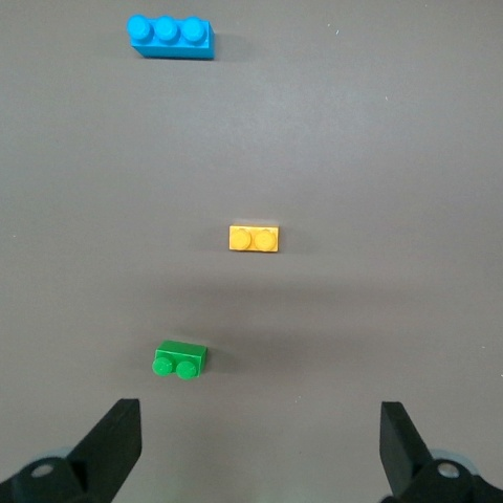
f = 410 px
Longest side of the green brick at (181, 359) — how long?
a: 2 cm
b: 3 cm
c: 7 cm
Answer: c
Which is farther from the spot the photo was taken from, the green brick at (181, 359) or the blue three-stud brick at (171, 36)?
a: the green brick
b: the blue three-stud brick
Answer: a
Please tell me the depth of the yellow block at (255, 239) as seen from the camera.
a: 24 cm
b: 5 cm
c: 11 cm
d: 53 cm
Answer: d
